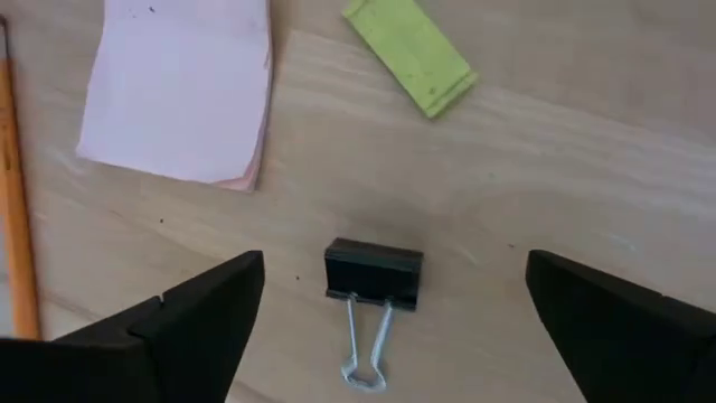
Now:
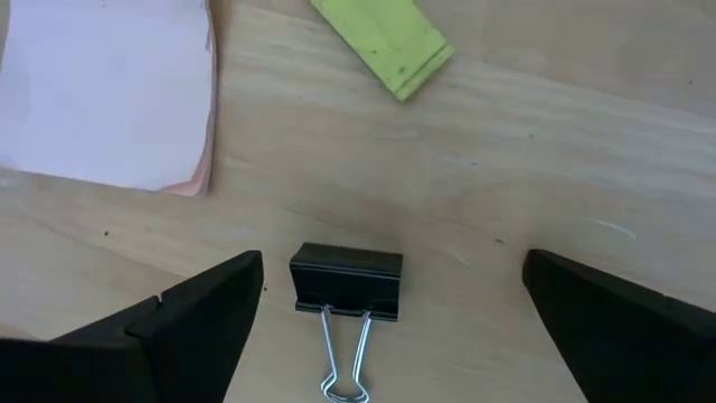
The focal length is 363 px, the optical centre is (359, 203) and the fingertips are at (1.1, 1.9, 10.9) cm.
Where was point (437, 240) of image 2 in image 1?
[455, 242]
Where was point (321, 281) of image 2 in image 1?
[350, 271]
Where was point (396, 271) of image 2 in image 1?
[417, 266]
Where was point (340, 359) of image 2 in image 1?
[362, 346]
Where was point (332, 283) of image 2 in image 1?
[360, 274]
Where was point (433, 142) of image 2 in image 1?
[457, 156]
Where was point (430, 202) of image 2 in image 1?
[450, 208]
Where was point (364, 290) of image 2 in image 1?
[387, 281]
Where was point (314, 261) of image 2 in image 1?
[345, 254]
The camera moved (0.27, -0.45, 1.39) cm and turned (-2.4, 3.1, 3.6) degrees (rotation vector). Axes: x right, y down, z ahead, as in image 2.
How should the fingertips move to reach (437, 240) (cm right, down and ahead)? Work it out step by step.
Match in image 1: (455, 242)
Lens distortion: small
Corrected for the turn = (455, 242) rotated by (2.4, -3.1, -3.6) degrees = (436, 221)
Disparity in y = 221 − 240 = -19 px
Pixels from centre = 221 − 203 = 18 px
Depth = (focal length × move down − pixels from centre × move ahead) / disparity = (363 × (-0.45) − 18 × 1.39) / (-19) = (-163.35 − 25.02) / (-19) = -188.37 / (-19) = 9.9 cm
Right of the camera = (x − centre x) × depth / focal length = (437 − 359) × 9.9 / 363 = 2.1 cm
Down from the camera = (y − centre y) × depth / focal length = (240 − 203) × 9.9 / 363 = 1.0 cm
From the fingertips = (right, down, depth) − fingertips = (2.1, 1.0, 9.9) − (1.1, 1.9, 10.9) = (1.0, -0.9, -1.0) cm
If I closed now, would that point be between the fingertips? maybe
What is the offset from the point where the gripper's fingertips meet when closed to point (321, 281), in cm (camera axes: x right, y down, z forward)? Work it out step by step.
Match in image 1: (350, 271)
Lens distortion: small
Corrected for the turn = (350, 271) rotated by (2.4, -3.1, -3.6) degrees = (334, 257)
Disparity in y = 257 − 281 = -24 px
Pixels from centre = 257 − 203 = 54 px
Depth = (focal length × move down − pixels from centre × move ahead) / disparity = (363 × (-0.45) − 54 × 1.39) / (-24) = (-163.35 − 75.06) / (-24) = -238.41 / (-24) = 9.9 cm
Right of the camera = (x − centre x) × depth / focal length = (321 − 359) × 9.9 / 363 = -1.0 cm
Down from the camera = (y − centre y) × depth / focal length = (281 − 203) × 9.9 / 363 = 2.1 cm
From the fingertips = (right, down, depth) − fingertips = (-1.0, 2.1, 9.9) − (1.1, 1.9, 10.9) = (-2.1, 0.2, -1.0) cm
If I closed now, would that point be between the fingertips? maybe
